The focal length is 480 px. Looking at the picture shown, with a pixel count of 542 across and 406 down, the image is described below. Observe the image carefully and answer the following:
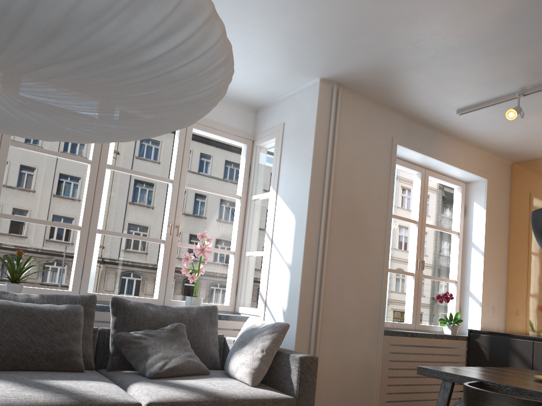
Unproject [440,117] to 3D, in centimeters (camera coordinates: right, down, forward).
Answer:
(156, -78, 446)

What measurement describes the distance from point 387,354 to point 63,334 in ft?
8.67

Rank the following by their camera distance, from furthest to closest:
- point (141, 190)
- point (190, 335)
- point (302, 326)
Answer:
1. point (141, 190)
2. point (302, 326)
3. point (190, 335)

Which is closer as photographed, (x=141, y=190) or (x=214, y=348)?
(x=214, y=348)

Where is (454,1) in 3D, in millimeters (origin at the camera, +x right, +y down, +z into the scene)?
(1064, -1165, 2872)

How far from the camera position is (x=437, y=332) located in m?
4.85

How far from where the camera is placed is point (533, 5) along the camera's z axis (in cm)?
283

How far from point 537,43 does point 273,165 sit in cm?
214

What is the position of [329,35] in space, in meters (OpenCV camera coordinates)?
(0.40, -1.14, 3.35)

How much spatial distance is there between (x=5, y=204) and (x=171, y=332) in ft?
185

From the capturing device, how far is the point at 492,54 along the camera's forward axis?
3366mm

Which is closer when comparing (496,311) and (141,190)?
(496,311)

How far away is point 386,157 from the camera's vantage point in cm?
432

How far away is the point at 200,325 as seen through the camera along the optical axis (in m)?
3.41

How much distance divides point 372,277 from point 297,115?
152cm

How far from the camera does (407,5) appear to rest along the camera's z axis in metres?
2.94

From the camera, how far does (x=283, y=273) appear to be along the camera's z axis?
3848mm

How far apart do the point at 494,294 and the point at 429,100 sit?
2325mm

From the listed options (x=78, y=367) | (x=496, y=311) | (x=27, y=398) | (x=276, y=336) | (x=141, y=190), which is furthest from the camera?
(x=141, y=190)

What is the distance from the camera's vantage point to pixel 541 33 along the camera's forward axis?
3079 mm

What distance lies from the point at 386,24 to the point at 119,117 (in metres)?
2.27

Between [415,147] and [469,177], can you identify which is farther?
[469,177]

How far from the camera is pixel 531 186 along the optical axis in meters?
5.23
